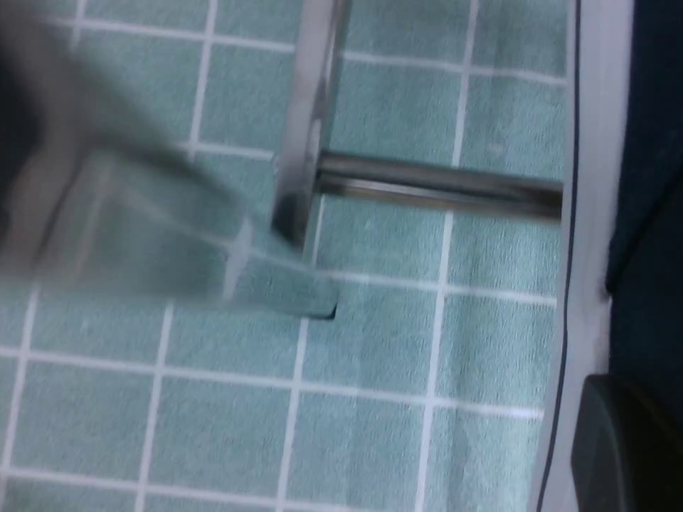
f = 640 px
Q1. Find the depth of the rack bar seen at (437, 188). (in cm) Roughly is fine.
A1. about 15cm

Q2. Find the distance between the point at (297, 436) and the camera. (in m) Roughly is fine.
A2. about 0.23m

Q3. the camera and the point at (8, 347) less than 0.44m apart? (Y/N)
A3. Y

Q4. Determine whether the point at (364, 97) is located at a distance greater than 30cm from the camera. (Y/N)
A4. N

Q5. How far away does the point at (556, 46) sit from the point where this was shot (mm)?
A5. about 235mm

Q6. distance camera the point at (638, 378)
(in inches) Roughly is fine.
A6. about 4in

